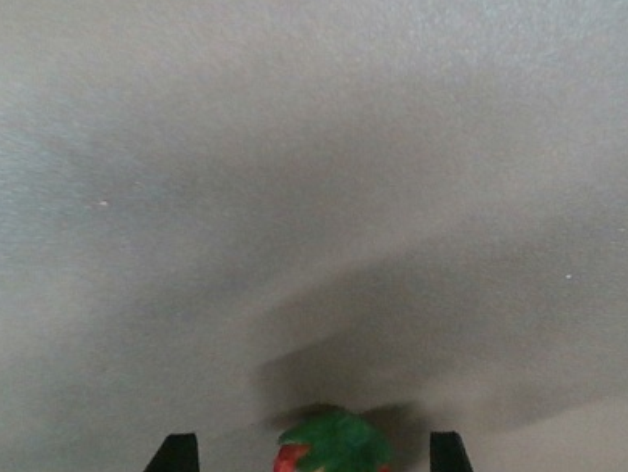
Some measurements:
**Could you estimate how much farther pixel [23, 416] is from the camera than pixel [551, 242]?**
around 2.9 centimeters

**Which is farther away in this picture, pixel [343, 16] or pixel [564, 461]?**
pixel [564, 461]

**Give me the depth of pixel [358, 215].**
around 16.2 centimeters

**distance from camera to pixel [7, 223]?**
around 17.1 centimeters

